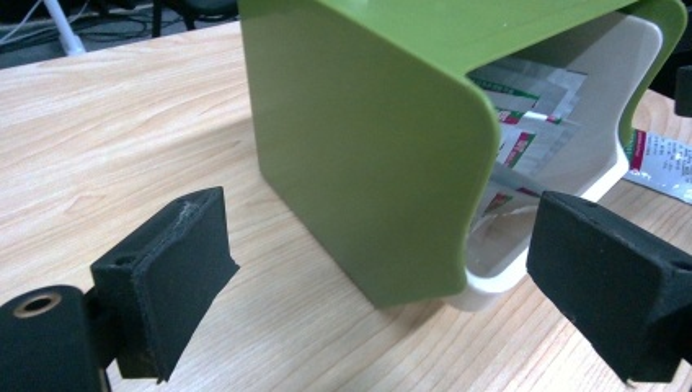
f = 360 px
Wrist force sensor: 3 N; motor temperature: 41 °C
### Need depth of the green box near (359,155) from the camera. I need it in mm. Tell me briefly.
About 133 mm.

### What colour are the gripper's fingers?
Black

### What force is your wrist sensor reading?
3 N

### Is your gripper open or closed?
My gripper is open.

### Can you tell how far pixel (330,257) is from the camera (mm)? Tell me briefly.
About 200 mm.

### Looking at this photo, what's the depth of pixel (581,87) (mm)? Tell me briefly.
Maybe 183 mm.

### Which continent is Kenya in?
Africa

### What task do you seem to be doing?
Handling small packets at a dispenser box

